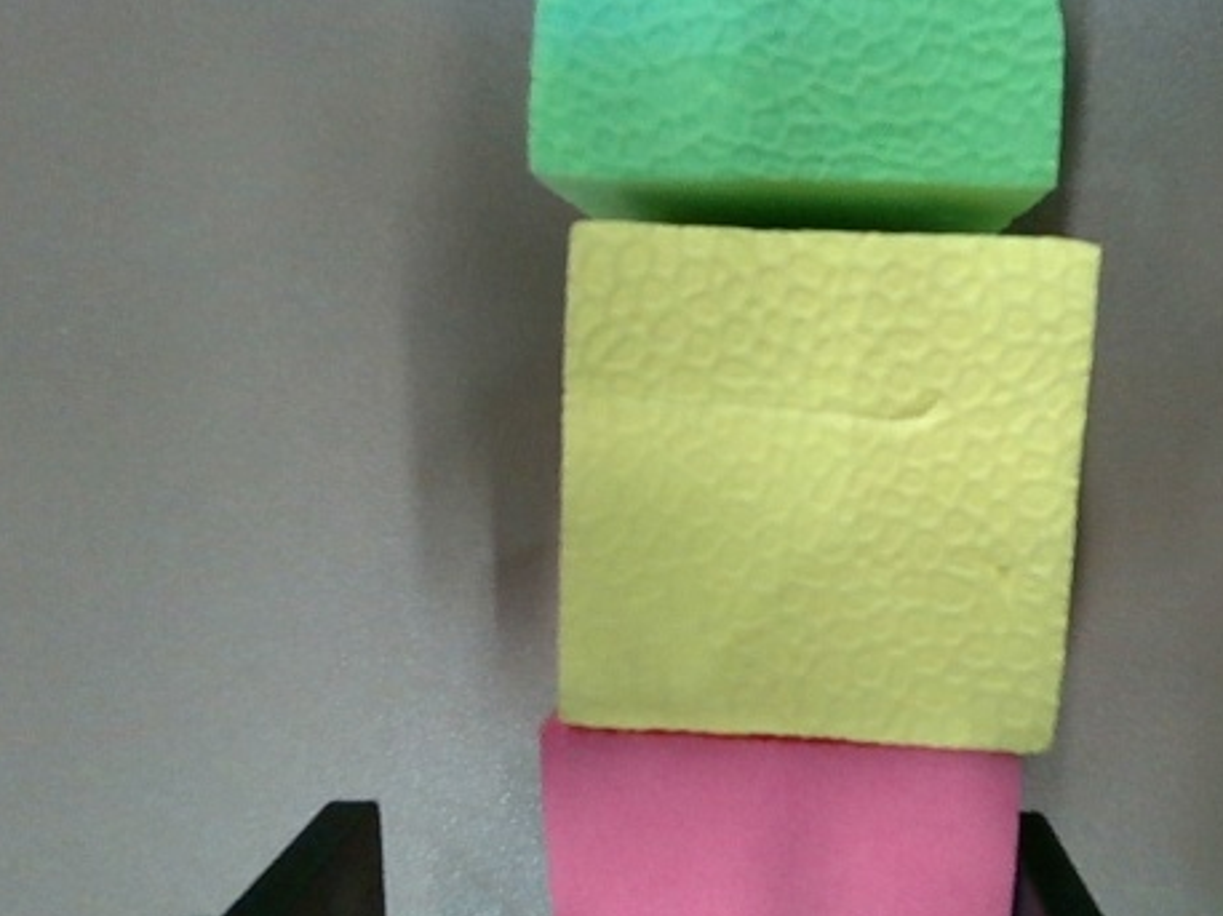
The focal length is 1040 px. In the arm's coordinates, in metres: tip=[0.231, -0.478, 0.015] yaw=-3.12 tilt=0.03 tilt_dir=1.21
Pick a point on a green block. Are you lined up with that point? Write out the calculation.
Green block: pixel (802, 14)
Going straight down, the gripper lands at: (688, 864)
Offset right in the image: about 0.018 m
Offset up in the image: about 0.119 m
Image right, in the arm's axes = (cos(yaw), sin(yaw)) = (cos(-3.12), sin(-3.12)) = (-1.000, -0.022)
Image up, in the arm's axes = (-sin(yaw), cos(yaw)) = (0.022, -1.000)
Move = offset right * image right + offset up * image up = 0.018 * (-1.000, -0.022) + 0.119 * (0.022, -1.000) = (-0.015, -0.119) m
Goal = tip + move = (0.231, -0.478) + (-0.015, -0.119) = (0.216, -0.597) m
Distance to move = sqrt((-0.015)^2 + (-0.119)^2) = 0.120 m
Lined up (within 0.02 m)? 0.120 >= 0.02, so no
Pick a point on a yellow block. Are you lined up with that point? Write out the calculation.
Yellow block: pixel (826, 423)
Going straight down, the gripper lands at: (688, 864)
Offset right in the image: about 0.021 m
Offset up in the image: about 0.073 m
Image right, in the arm's axes = (cos(yaw), sin(yaw)) = (cos(-3.12), sin(-3.12)) = (-1.000, -0.022)
Image up, in the arm's axes = (-sin(yaw), cos(yaw)) = (0.022, -1.000)
Move = offset right * image right + offset up * image up = 0.021 * (-1.000, -0.022) + 0.073 * (0.022, -1.000) = (-0.019, -0.073) m
Goal = tip + move = (0.231, -0.478) + (-0.019, -0.073) = (0.212, -0.551) m
Distance to move = sqrt((-0.019)^2 + (-0.073)^2) = 0.075 m
Lined up (within 0.02 m)? 0.075 >= 0.02, so no
